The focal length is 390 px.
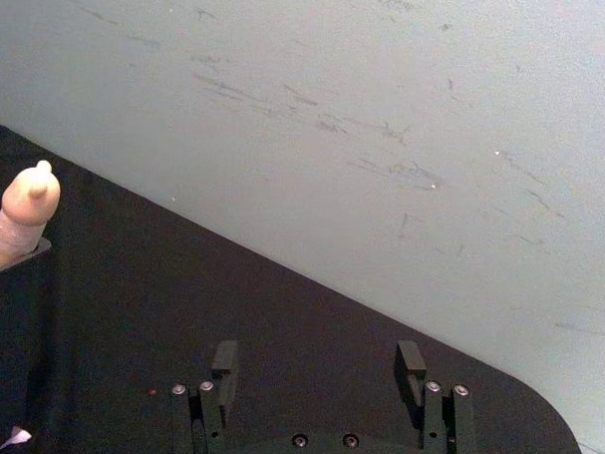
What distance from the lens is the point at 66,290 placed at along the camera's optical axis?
0.305m

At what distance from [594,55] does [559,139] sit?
67mm

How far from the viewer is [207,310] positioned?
1.125 feet

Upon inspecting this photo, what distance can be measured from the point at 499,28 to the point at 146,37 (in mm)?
342

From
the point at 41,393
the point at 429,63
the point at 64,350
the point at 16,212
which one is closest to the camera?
the point at 16,212

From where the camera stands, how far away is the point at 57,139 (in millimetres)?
487

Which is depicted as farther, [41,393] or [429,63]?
[429,63]

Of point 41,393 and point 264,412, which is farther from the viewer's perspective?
point 264,412

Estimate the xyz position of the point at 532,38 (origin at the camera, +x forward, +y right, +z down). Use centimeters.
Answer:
(32.2, 18.9, -15.5)

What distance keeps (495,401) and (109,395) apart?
33.6 centimetres

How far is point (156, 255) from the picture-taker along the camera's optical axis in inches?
15.04

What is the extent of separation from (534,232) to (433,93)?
0.542 feet

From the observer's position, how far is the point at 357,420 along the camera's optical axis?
29.8 cm

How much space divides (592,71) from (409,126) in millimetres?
148

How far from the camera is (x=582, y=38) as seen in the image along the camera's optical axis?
0.313 meters

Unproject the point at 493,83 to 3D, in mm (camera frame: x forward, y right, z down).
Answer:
(341, 166, -125)

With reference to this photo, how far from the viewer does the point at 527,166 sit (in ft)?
1.169

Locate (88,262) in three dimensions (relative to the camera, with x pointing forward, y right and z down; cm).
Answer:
(34.0, -18.8, 3.2)

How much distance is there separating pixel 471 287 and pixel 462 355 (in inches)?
2.83

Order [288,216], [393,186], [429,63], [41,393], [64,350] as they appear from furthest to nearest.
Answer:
[288,216], [393,186], [429,63], [64,350], [41,393]

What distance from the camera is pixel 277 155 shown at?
417 millimetres

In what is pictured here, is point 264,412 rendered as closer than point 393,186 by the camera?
Yes

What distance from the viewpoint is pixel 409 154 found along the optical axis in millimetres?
381
